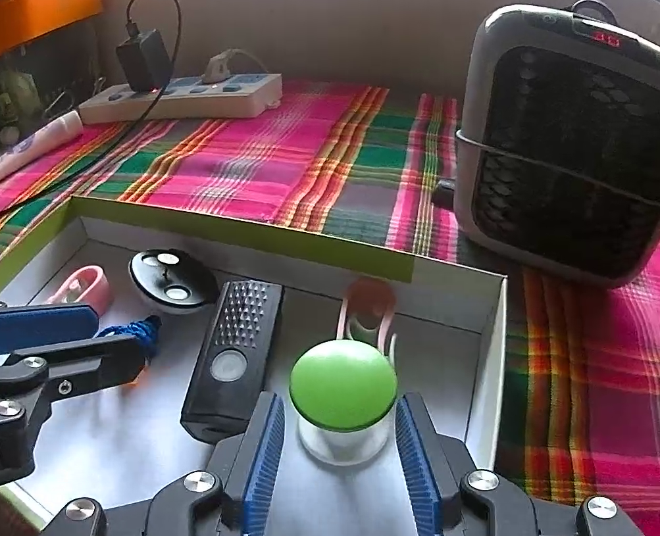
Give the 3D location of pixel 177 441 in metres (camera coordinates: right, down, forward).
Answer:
(-0.057, 0.064, 0.134)

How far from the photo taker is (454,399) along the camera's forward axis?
0.478 feet

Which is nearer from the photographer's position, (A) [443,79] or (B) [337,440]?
(B) [337,440]

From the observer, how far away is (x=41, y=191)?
29.5cm

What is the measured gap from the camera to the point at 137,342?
0.135m

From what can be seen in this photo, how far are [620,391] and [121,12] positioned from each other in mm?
709

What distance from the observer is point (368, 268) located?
16.7cm

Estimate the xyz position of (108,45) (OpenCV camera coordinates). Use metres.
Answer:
(-0.346, -0.358, 0.498)

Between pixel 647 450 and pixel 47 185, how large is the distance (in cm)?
46.1

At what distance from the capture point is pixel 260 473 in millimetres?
81

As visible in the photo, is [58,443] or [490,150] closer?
[58,443]

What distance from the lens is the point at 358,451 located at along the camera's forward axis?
5.02 inches

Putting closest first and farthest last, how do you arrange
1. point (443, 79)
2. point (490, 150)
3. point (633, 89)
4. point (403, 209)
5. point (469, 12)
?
point (633, 89) → point (490, 150) → point (403, 209) → point (469, 12) → point (443, 79)

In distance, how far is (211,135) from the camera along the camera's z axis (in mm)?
340

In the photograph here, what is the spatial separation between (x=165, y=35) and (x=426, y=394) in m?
0.581

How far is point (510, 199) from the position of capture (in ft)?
0.585

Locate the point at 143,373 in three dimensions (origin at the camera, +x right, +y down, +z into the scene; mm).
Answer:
(-80, 44, 156)

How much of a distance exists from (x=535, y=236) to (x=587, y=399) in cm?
8.2

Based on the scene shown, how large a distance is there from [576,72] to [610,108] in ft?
0.070

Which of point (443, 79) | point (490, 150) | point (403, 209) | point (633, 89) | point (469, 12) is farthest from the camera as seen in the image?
point (443, 79)

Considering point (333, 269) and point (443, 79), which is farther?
point (443, 79)

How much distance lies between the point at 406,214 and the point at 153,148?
0.236 metres

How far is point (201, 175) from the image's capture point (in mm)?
281
